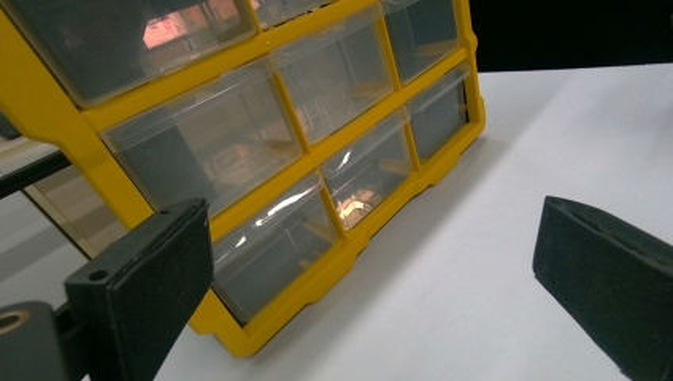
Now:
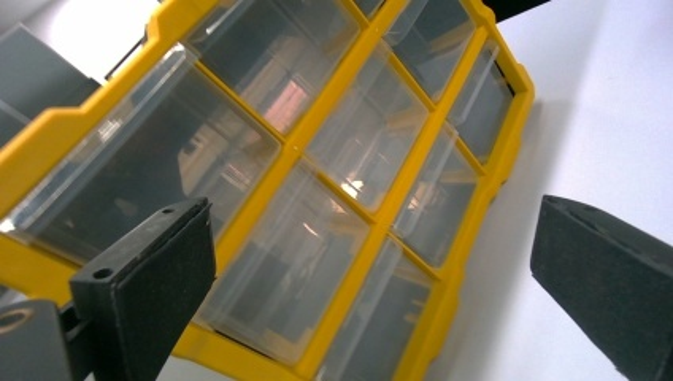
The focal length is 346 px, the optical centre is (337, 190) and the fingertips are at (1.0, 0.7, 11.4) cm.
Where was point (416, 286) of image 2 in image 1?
[322, 240]
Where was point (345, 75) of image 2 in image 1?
[338, 10]
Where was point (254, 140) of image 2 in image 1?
[232, 26]
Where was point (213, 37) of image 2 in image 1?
out of view
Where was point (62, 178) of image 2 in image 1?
out of view
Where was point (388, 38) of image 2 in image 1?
[384, 3]
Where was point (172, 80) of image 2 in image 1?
out of view
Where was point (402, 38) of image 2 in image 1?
[396, 10]
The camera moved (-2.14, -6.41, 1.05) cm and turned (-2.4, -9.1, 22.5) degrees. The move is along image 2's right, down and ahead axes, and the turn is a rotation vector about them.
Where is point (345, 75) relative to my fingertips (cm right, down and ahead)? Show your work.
In image 1: (338, 10)
Lens distortion: small
Without the rotation = (338, 10) rotated by (2.4, 9.1, -22.5) degrees = (319, -5)
Parallax in y = -5 - 75 = -80 px
Pixels from centre = -5 - 190 = -195 px
Depth = (focal length × move down - pixels from centre × move ahead) / parallax = (346 × (-6.41) - (-195) × 1.05) / (-80) = (-2217.86 - (-204.75)) / (-80) = -2013.11 / (-80) = 25.2 cm
Right of the camera = (x - centre x) × depth / focal length = (345 - 337) × 25.2 / 346 = 0.6 cm
Down from the camera = (y - centre y) × depth / focal length = (75 - 190) × 25.2 / 346 = -8.4 cm
Offset = (right, down, depth) - fingertips = (0.6, -8.4, 25.2) - (1.0, 0.7, 11.4) = (-0.4, -9.1, 13.8) cm
Between the fingers? no
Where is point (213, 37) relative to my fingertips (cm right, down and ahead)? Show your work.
In image 1: out of view, so can't triangulate
Estimated depth ≈ 19.3 cm
Right of the camera = (x - centre x) × depth / focal length = (213 - 337) × 19.3 / 346 = -6.9 cm
Down from the camera = (y - centre y) × depth / focal length = (37 - 190) × 19.3 / 346 = -8.5 cm
Offset = (right, down, depth) - fingertips = (-6.9, -8.5, 19.3) - (1.0, 0.7, 11.4) = (-7.9, -9.2, 7.9) cm
Between the fingers? no
